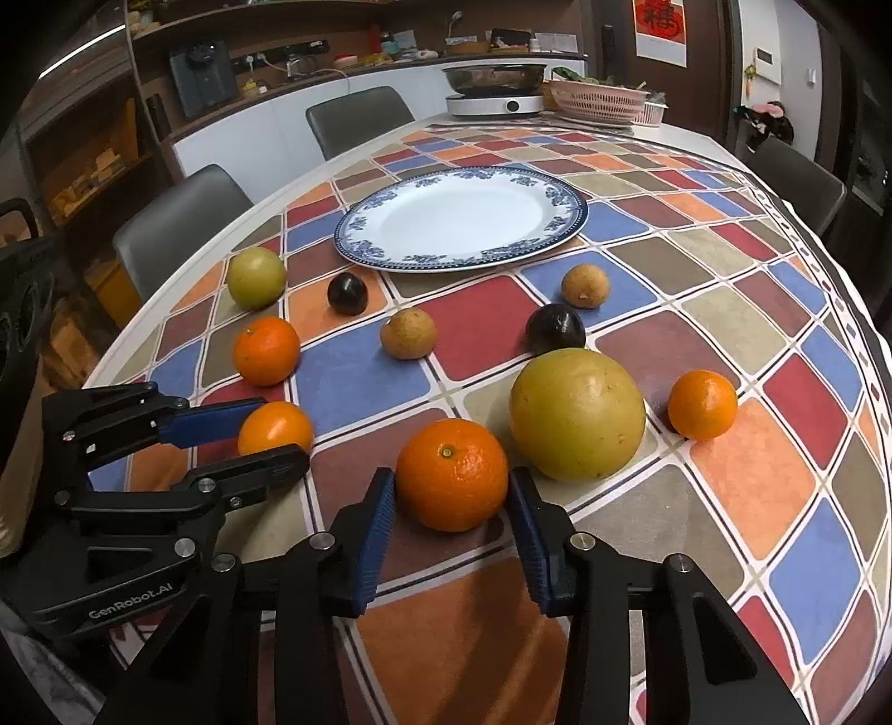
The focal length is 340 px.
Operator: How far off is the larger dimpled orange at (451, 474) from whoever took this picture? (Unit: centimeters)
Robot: 10.2 cm or so.
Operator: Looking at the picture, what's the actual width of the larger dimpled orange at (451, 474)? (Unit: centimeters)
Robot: That'd be about 3.8 cm.
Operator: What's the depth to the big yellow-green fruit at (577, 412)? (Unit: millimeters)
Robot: Roughly 100 mm.
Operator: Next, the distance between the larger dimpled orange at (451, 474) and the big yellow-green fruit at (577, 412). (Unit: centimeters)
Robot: 4.3 cm or so.
